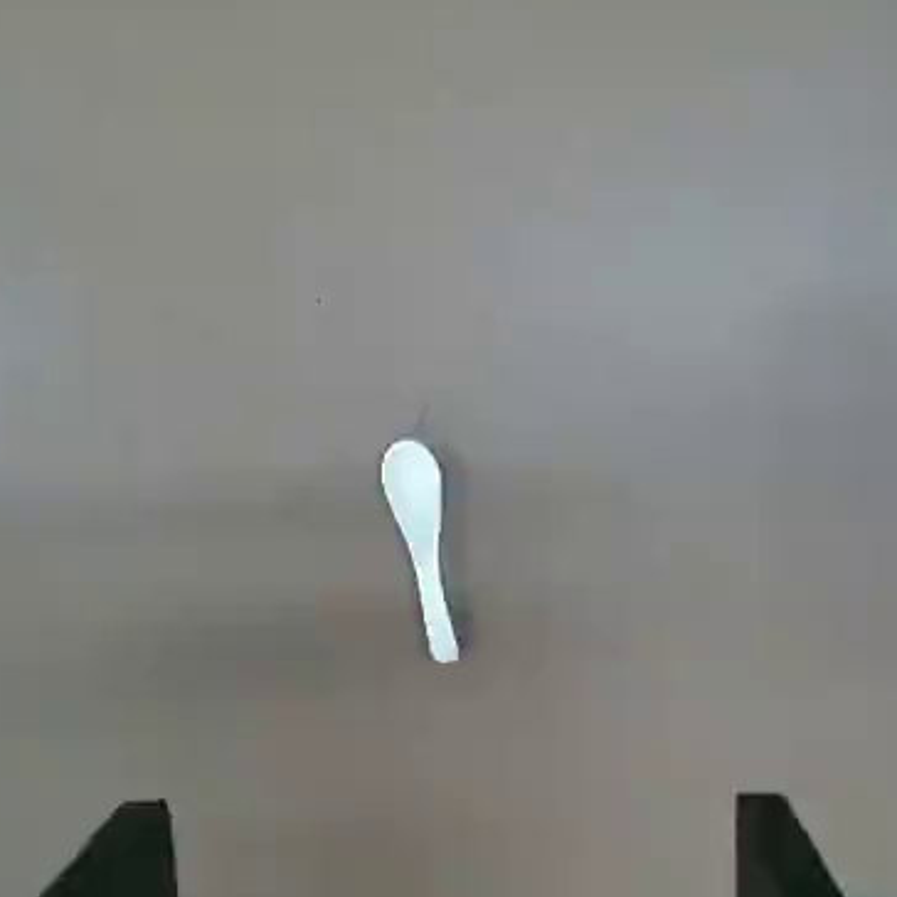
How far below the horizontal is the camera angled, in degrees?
82
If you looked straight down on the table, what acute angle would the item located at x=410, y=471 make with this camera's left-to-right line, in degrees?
86
